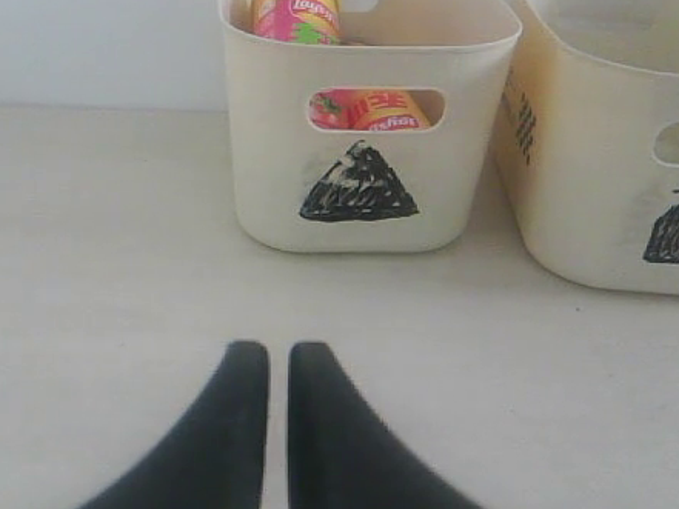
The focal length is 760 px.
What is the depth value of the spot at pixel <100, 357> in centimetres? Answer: 40.0 centimetres
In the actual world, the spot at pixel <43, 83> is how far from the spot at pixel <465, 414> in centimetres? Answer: 47.1 centimetres
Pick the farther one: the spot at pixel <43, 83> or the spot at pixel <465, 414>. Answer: the spot at pixel <43, 83>
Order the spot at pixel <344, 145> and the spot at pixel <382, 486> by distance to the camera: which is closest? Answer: the spot at pixel <382, 486>
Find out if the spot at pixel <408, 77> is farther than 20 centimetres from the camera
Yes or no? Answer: yes
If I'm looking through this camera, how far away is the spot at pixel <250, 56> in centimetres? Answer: 41.0 centimetres
